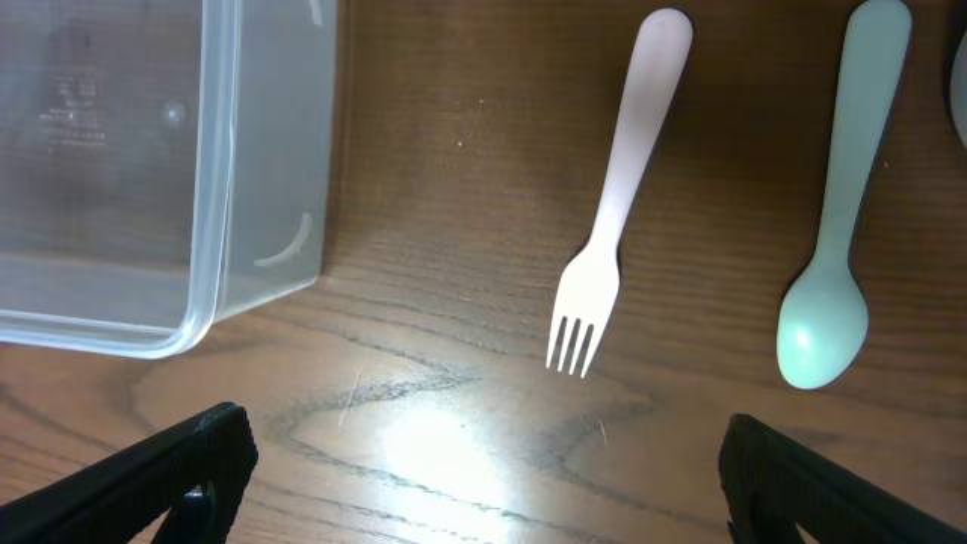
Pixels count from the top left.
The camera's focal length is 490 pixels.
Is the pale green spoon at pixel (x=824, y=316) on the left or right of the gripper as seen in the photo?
Right.

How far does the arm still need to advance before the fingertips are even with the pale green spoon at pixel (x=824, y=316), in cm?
10.4 centimetres.

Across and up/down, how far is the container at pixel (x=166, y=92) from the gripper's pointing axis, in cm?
15.7 centimetres to the left; 5.1 centimetres up.

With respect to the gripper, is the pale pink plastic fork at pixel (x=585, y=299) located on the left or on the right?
Right.

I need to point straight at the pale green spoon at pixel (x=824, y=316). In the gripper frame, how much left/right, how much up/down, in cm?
14.2 centimetres to the right; 3.0 centimetres down.

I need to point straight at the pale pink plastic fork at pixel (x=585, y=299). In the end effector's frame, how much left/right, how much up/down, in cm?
4.7 centimetres to the right; 3.3 centimetres down.

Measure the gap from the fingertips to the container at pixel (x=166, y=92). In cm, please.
24.7 centimetres.

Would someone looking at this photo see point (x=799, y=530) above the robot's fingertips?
No.

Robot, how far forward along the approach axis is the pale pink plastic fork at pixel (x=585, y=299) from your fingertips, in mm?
125 millimetres.

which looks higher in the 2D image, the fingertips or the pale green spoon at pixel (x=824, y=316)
The pale green spoon at pixel (x=824, y=316).

